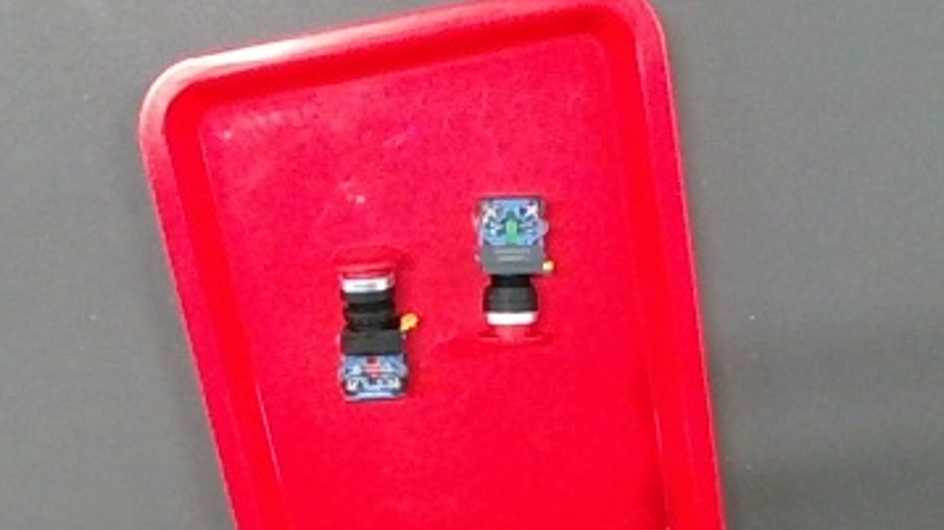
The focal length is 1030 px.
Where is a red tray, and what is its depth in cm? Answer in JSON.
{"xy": [541, 475], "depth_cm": 58.8}
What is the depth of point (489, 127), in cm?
53.8
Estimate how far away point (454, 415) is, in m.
0.580
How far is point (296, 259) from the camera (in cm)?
55.7
